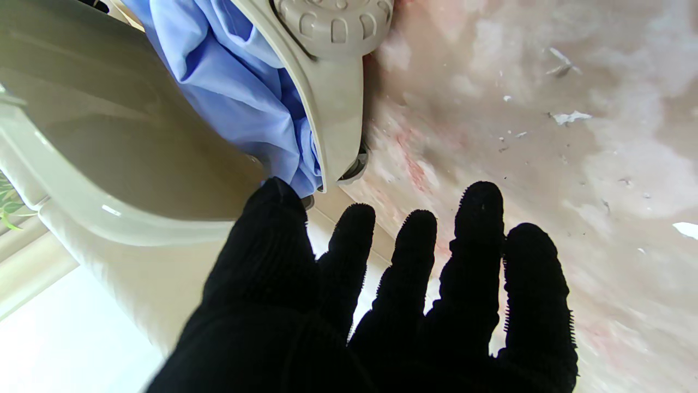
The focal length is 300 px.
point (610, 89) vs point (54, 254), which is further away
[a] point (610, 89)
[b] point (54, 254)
[b]

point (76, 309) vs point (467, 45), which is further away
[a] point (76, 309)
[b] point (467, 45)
[a]

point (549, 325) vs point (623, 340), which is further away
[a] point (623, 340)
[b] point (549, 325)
[a]

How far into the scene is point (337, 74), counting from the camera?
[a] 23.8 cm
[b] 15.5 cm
[b]

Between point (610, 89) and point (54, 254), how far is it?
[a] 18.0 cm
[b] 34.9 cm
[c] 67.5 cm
[c]

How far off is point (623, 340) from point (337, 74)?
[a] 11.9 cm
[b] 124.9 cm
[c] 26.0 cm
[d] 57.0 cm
[c]

